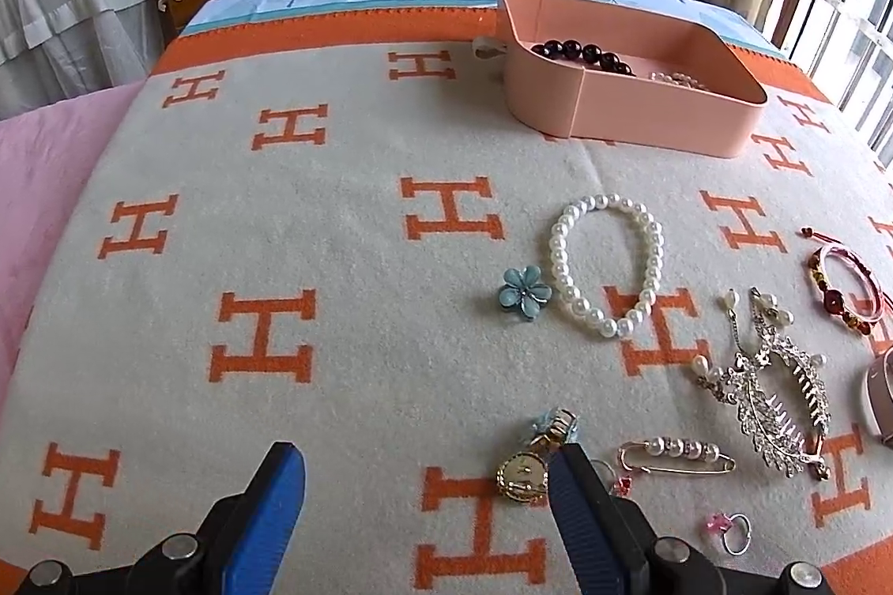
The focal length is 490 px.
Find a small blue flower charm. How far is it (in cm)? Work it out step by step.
Pixel: (525, 291)
Endpoints: (505, 281), (548, 300)
Apparent span = √((548 - 505)² + (300 - 281)²) = 47 px
True span ≈ 2.0 cm
Distance = focal length × true span / apparent span = 490 × 2.0 / 47 = 20.9 cm
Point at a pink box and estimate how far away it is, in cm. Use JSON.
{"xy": [556, 96], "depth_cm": 24.2}
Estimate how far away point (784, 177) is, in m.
0.257
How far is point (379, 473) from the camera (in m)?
0.171
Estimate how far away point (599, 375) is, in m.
0.188
